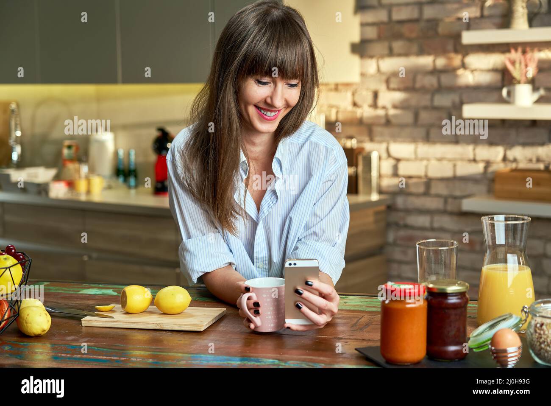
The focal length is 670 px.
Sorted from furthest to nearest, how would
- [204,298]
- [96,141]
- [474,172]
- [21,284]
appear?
[96,141]
[474,172]
[204,298]
[21,284]

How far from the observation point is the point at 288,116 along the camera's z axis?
1.70 m

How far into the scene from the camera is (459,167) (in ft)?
10.2

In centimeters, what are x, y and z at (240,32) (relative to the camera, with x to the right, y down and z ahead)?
(-8, -39, 154)

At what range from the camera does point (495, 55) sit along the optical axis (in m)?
2.94

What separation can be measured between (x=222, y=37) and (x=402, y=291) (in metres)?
0.82

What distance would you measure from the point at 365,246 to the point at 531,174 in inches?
31.6

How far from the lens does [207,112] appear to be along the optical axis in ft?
5.53

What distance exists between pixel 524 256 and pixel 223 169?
725 mm

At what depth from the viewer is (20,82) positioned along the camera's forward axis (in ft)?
12.4

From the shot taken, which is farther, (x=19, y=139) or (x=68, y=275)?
(x=19, y=139)

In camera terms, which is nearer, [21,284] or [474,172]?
[21,284]

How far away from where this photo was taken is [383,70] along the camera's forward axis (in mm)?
3246

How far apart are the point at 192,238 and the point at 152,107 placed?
233 cm

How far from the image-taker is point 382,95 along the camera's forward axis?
326 centimetres

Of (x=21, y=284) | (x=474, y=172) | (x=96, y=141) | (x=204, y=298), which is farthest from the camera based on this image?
(x=96, y=141)

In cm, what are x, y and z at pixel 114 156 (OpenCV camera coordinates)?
(-95, -27, 396)

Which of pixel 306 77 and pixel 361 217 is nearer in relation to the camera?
pixel 306 77

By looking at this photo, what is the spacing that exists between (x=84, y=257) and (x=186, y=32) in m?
1.25

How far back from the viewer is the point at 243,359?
3.74ft

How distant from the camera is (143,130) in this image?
3.88 meters

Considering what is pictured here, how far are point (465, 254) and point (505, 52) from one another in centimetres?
92

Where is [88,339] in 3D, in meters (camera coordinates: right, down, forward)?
(-0.35, 0.26, 1.26)
